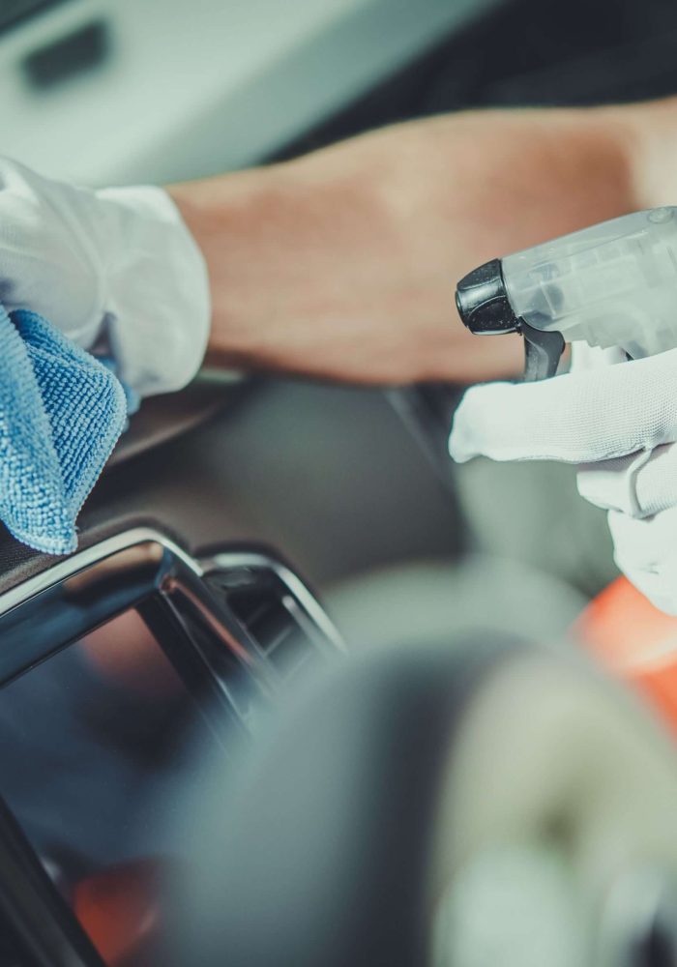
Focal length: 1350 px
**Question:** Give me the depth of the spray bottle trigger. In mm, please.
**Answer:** 541 millimeters

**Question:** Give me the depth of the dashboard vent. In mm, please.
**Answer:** 669 millimeters

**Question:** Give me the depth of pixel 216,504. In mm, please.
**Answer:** 666 millimeters

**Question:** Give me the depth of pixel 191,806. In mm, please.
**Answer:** 567 millimeters

